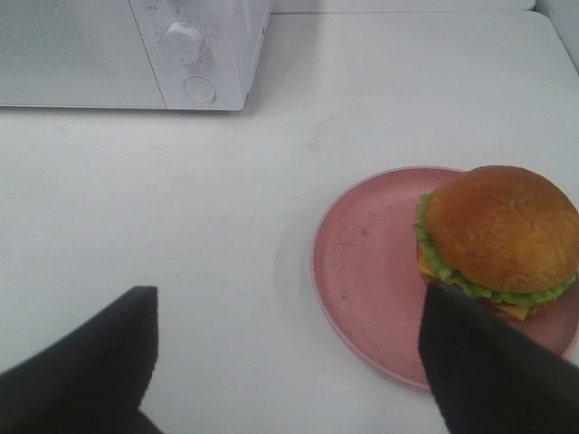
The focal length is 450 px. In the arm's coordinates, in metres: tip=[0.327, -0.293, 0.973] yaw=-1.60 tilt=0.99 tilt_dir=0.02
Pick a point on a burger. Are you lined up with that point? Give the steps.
Burger: at (499, 237)
Going straight down, the gripper lands: below the image
Offset right in the image: about 0.135 m
Offset up in the image: about 0.112 m
Image right, in the arm's axes = (cos(yaw), sin(yaw)) = (cos(-1.60), sin(-1.60)) = (-0.029, -1.000)
Image up, in the arm's axes = (-sin(yaw), cos(yaw)) = (1.000, -0.029)
Move = offset right * image right + offset up * image up = 0.135 * (-0.029, -1.000) + 0.112 * (1.000, -0.029) = (0.108, -0.138) m
Target = tip + move = (0.327, -0.293) + (0.108, -0.138) = (0.435, -0.431) m
Length of the move = sqrt(0.108^2 + (-0.138)^2) = 0.175 m
Lined up (within 0.02 m)? 0.175 >= 0.02, so no
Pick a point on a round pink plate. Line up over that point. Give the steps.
Round pink plate: at (366, 262)
Going straight down, the gripper lands: below the image
Offset right in the image: about 0.059 m
Offset up in the image: about 0.143 m
Image right, in the arm's axes = (cos(yaw), sin(yaw)) = (cos(-1.60), sin(-1.60)) = (-0.029, -1.000)
Image up, in the arm's axes = (-sin(yaw), cos(yaw)) = (1.000, -0.029)
Move = offset right * image right + offset up * image up = 0.059 * (-0.029, -1.000) + 0.143 * (1.000, -0.029) = (0.141, -0.063) m
Target = tip + move = (0.327, -0.293) + (0.141, -0.063) = (0.468, -0.356) m
Length of the move = sqrt(0.141^2 + (-0.063)^2) = 0.154 m
Lined up already (within 0.02 m)? 0.154 >= 0.02, so no
